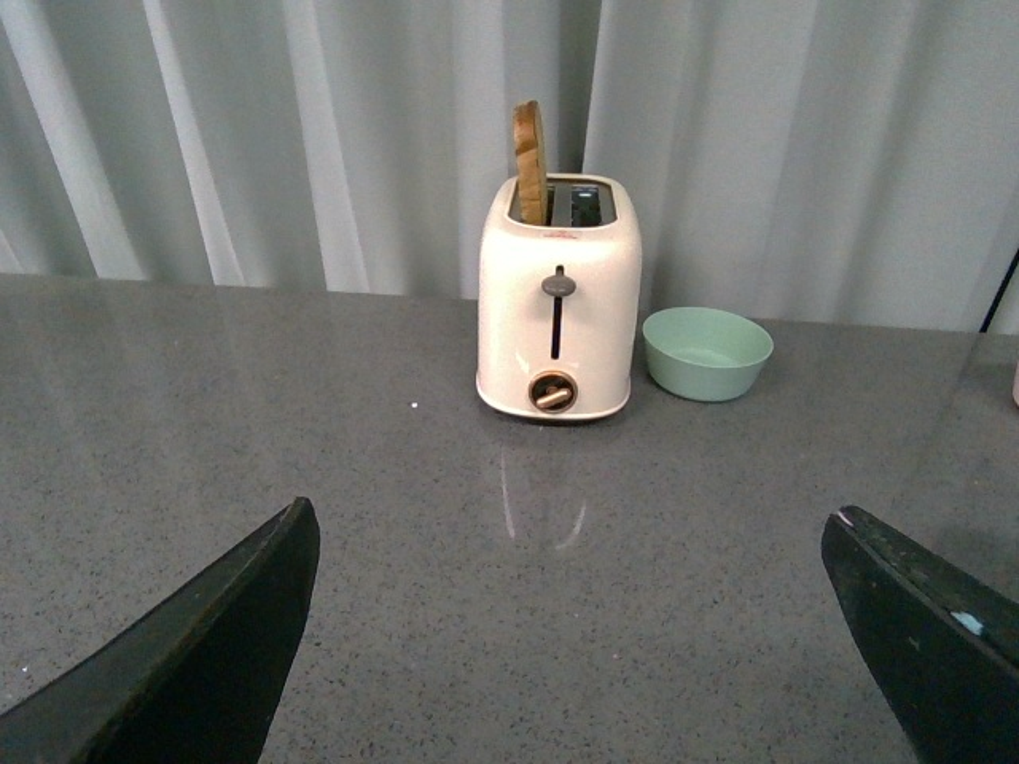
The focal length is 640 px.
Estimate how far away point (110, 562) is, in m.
0.410
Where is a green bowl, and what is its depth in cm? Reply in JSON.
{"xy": [706, 370], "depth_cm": 55.2}
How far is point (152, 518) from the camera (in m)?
0.447
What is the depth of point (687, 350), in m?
0.654
